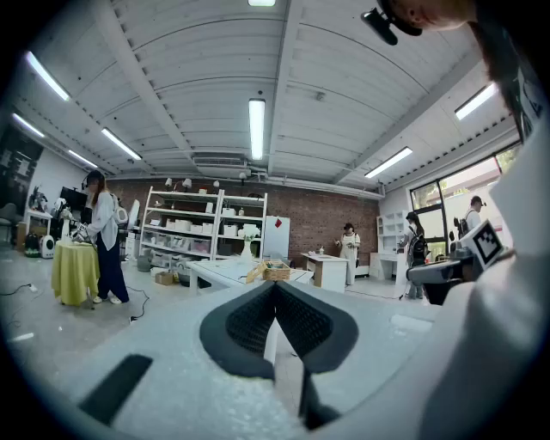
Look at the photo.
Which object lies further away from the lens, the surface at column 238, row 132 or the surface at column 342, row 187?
The surface at column 342, row 187.

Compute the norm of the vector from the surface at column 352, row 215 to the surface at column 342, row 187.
1.03m.

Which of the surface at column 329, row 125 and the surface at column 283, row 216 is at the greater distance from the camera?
The surface at column 283, row 216.

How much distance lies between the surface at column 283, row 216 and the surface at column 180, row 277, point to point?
2.72m.

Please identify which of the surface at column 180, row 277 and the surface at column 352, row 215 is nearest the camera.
The surface at column 180, row 277.

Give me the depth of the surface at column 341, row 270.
2.04m.

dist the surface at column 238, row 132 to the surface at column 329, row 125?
1.66m.

